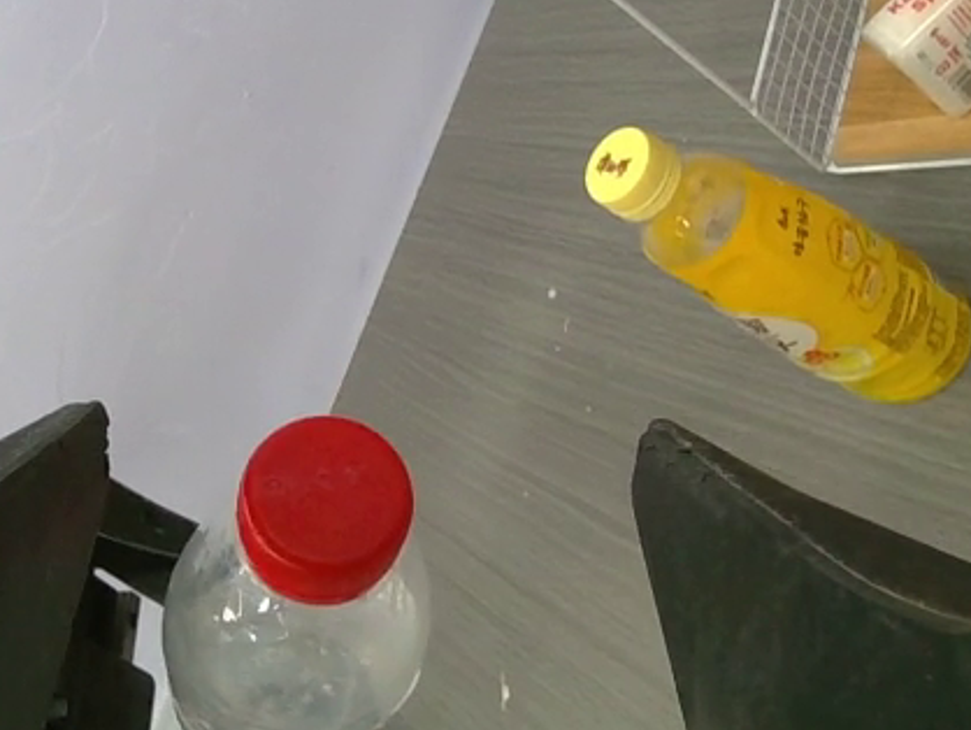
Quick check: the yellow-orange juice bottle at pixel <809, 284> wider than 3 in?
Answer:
No
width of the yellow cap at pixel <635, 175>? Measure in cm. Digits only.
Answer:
3.3
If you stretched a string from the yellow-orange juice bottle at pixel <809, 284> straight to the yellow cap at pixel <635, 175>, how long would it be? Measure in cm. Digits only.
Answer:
9.3
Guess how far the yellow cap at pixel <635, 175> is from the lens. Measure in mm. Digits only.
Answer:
314
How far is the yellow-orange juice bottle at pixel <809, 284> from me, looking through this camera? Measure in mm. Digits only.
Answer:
350
